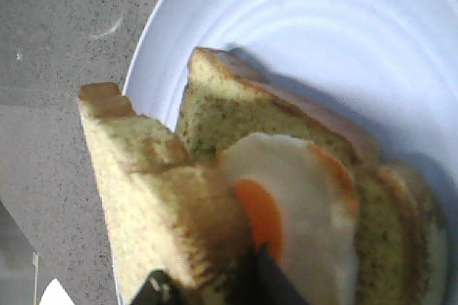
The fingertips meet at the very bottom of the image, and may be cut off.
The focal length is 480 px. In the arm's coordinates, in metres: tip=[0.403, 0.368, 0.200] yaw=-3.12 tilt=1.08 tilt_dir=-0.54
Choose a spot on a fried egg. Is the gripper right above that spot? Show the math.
Fried egg: pixel (287, 217)
Going straight down, the gripper lands at: (350, 289)
Error right in the image ≈ -0.010 m
Error up in the image ≈ 0.021 m
Image right, in the arm's axes = (cos(yaw), sin(yaw)) = (cos(-3.12), sin(-3.12)) = (-1.000, -0.022)
Image up, in the arm's axes = (-sin(yaw), cos(yaw)) = (0.022, -1.000)
Move = error right · image right + error up · image up = -0.010 · (-1.000, -0.022) + 0.021 · (0.022, -1.000) = (0.010, -0.021) m
Goal = tip + move = (0.403, 0.368) + (0.010, -0.021) = (0.413, 0.347) m
Distance to move = √(0.010² + (-0.021)²) = 0.023 m
Lined up (within 0.02 m)? 0.023 ≥ 0.02, so no
